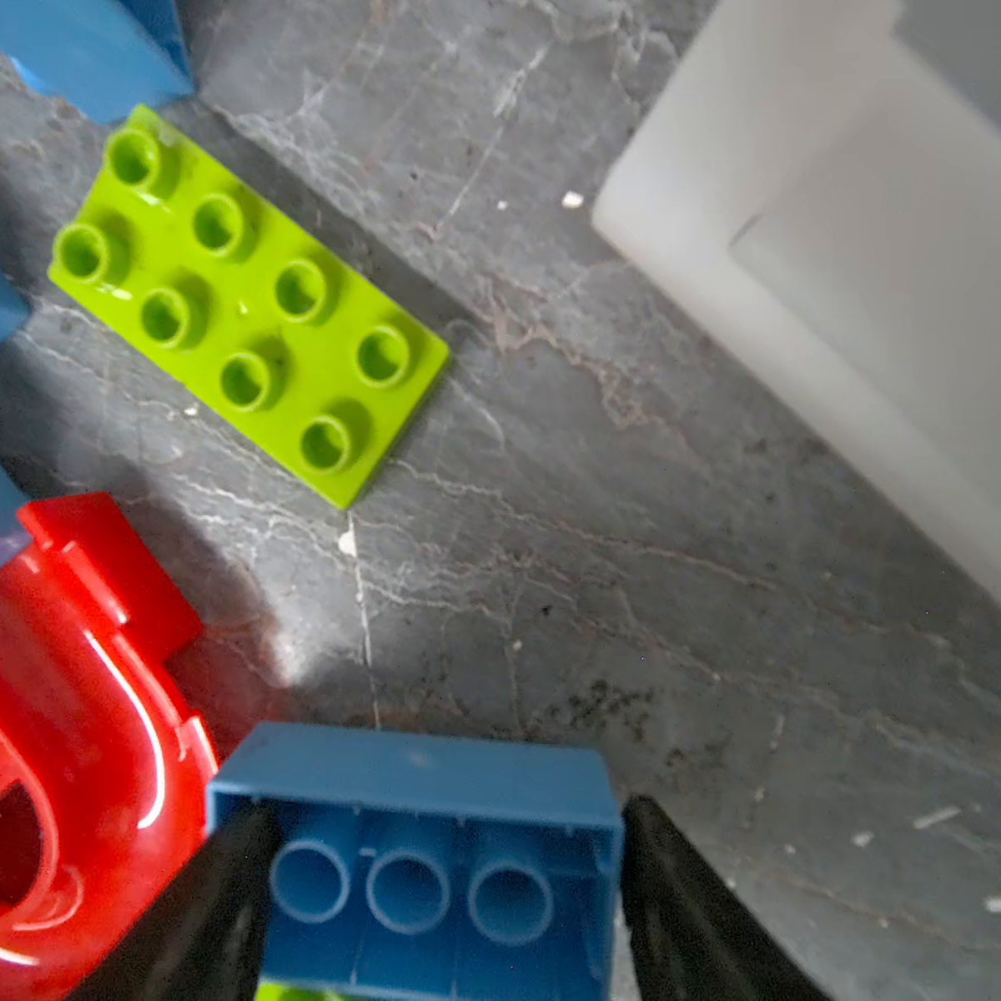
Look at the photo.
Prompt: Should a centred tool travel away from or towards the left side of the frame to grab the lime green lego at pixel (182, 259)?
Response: Towards

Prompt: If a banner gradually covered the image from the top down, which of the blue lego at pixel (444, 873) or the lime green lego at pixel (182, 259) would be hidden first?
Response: The lime green lego

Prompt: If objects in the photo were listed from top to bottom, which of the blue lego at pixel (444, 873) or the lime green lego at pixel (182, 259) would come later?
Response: The blue lego

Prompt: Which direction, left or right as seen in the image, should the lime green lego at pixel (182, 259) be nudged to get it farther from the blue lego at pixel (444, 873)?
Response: Left

